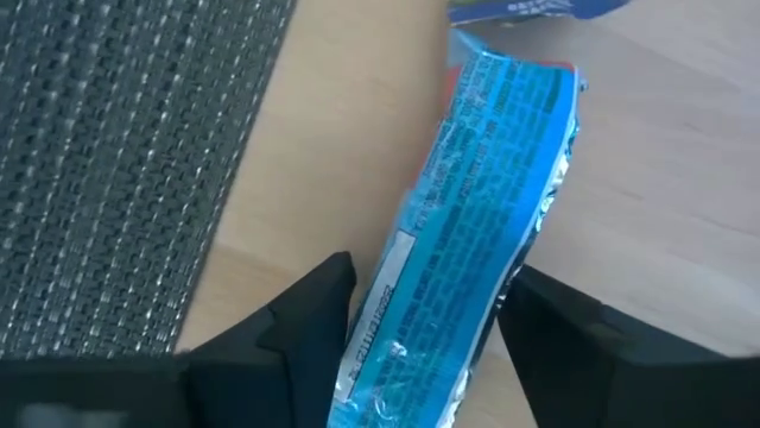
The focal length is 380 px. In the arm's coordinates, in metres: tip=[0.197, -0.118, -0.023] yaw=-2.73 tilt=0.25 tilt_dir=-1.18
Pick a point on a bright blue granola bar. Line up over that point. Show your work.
Bright blue granola bar: pixel (487, 226)
Where the gripper would land: (418, 279)
Gap right in the picture ≈ 0.012 m
Gap up in the picture ≈ 0.019 m
Picture right, in the arm's axes = (cos(yaw), sin(yaw)) = (cos(-2.73), sin(-2.73)) = (-0.916, -0.400)
Picture up, in the arm's axes = (-sin(yaw), cos(yaw)) = (0.400, -0.916)
Move = gap right × picture right + gap up × picture up = 0.012 × (-0.916, -0.400) + 0.019 × (0.400, -0.916) = (-0.003, -0.022) m
New position = tip + move = (0.197, -0.118) + (-0.003, -0.022) = (0.194, -0.140) m
Length of the move = √((-0.003)² + (-0.022)²) = 0.022 m
Lined up already (within 0.02 m)? 0.022 ≥ 0.02, so no
